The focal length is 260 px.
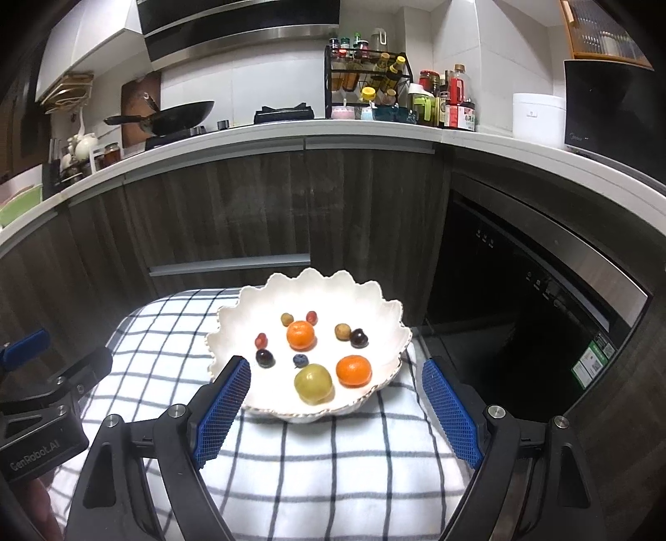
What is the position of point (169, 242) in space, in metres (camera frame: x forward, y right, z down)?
(0.692, -0.540, -0.142)

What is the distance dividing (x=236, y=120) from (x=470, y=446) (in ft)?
4.34

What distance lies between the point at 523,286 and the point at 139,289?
1172mm

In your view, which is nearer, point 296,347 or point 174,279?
point 296,347

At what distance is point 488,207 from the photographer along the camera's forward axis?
0.48 metres

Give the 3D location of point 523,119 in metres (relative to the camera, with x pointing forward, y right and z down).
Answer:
(0.484, 0.556, -0.499)

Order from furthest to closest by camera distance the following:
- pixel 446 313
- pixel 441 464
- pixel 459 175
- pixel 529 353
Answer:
pixel 446 313
pixel 459 175
pixel 529 353
pixel 441 464

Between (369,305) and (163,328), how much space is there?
40.3 centimetres

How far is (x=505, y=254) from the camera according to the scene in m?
0.44

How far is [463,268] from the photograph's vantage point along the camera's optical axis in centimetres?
62.5

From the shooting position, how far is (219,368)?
0.30 m

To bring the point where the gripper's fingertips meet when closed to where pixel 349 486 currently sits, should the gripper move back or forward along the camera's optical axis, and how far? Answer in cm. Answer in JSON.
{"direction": "forward", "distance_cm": 8.8}

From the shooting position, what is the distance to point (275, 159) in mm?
602

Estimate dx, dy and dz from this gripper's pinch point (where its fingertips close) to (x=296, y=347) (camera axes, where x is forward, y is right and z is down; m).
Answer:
(0.251, -0.063, 0.056)

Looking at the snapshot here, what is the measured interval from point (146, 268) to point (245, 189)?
0.48 metres

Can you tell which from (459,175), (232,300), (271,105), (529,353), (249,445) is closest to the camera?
(249,445)

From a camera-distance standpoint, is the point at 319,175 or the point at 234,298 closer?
the point at 234,298

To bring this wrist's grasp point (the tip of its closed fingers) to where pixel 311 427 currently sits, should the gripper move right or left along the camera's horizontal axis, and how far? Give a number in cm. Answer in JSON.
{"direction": "left", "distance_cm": 3.3}

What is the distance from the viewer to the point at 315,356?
1.244ft

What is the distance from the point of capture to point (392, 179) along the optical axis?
66.0cm

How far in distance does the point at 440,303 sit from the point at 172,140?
111.6 centimetres

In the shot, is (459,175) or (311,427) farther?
(459,175)

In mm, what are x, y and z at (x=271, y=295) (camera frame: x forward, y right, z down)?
(448, -116, 16)

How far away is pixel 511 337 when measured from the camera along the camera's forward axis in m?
0.44

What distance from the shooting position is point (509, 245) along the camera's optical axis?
0.42 meters

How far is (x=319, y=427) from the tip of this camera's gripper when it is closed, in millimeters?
209

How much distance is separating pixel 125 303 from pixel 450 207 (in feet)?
4.08
